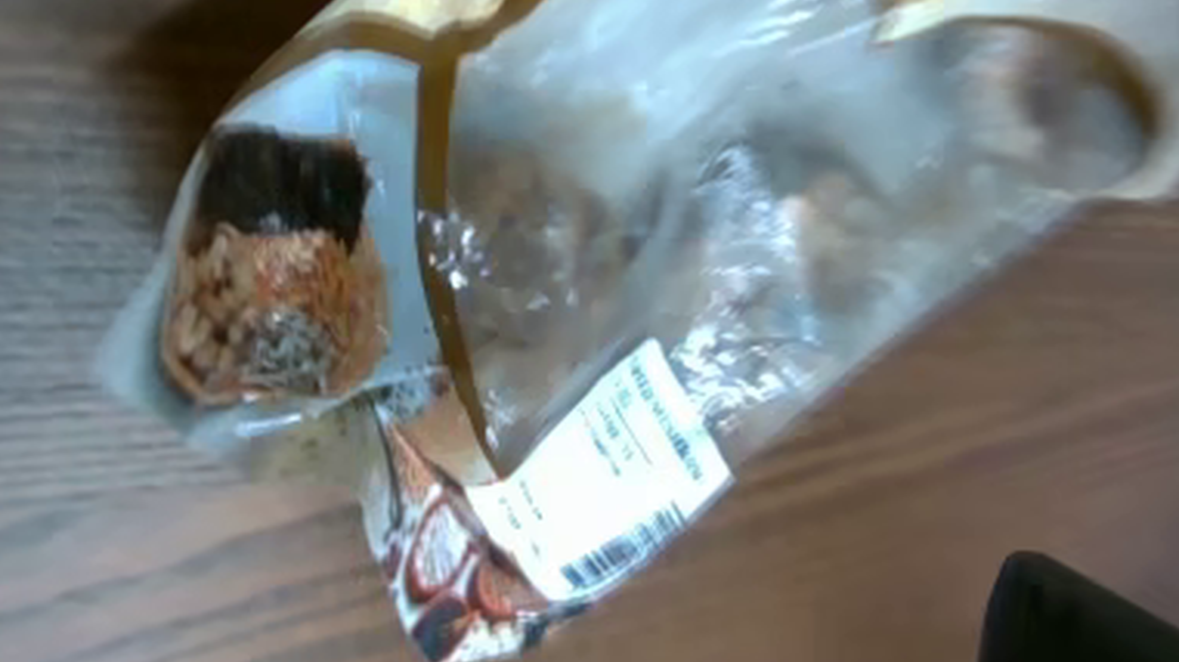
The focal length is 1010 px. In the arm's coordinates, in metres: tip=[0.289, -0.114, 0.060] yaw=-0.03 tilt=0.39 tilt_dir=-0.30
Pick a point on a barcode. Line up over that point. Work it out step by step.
Barcode: pixel (645, 539)
Spot straight below the gripper: (334, 379)
Gap right in the image ≈ 0.047 m
Gap up in the image ≈ -0.045 m
Image right, in the arm's axes = (cos(yaw), sin(yaw)) = (cos(-0.03), sin(-0.03)) = (1.000, -0.030)
Image up, in the arm's axes = (-sin(yaw), cos(yaw)) = (0.030, 1.000)
Move = gap right × image right + gap up × image up = 0.047 × (1.000, -0.030) + (-0.045) × (0.030, 1.000) = (0.046, -0.046) m
Goal = tip + move = (0.289, -0.114) + (0.046, -0.046) = (0.335, -0.160) m
Distance to move = √(0.046² + (-0.046)²) = 0.065 m
Lined up to begin with (within 0.02 m)? 0.065 ≥ 0.02, so no
